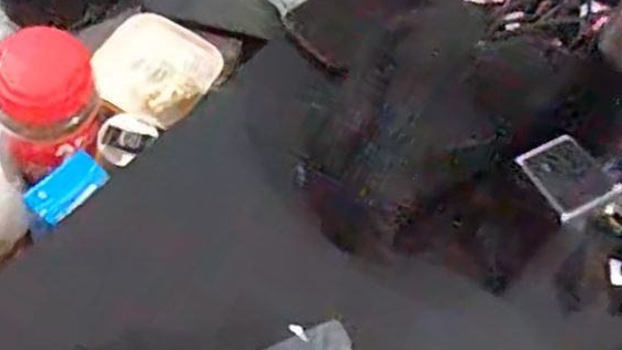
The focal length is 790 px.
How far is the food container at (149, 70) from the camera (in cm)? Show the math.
Endpoints: (105, 39), (202, 98)
True span ≈ 10.9 cm
Apparent span = √((202 - 105)² + (98 - 39)²) = 114 px
Depth = focal length × true span / apparent span = 790 × 10.9 / 114 = 75.5 cm
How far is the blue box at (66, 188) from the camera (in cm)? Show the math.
Endpoints: (31, 216), (98, 162)
True span ≈ 7.0 cm
Apparent span = √((98 - 31)² + (216 - 162)²) = 86 px
Depth = focal length × true span / apparent span = 790 × 7.0 / 86 = 64.3 cm
